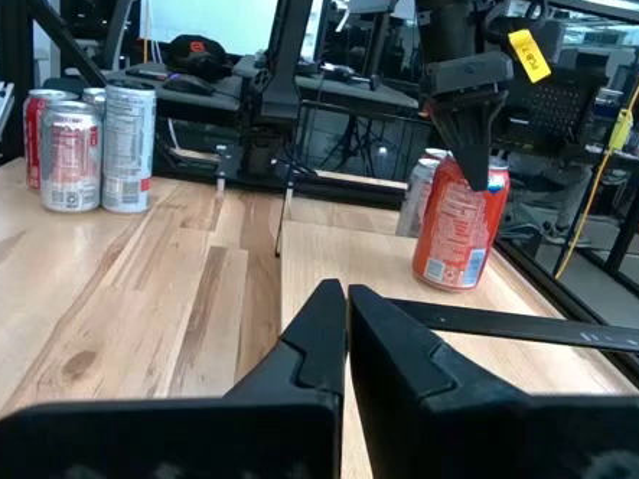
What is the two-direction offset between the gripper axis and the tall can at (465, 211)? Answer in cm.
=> Right 12.5 cm, down 8.4 cm.
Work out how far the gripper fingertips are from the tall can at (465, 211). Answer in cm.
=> 33.6 cm.
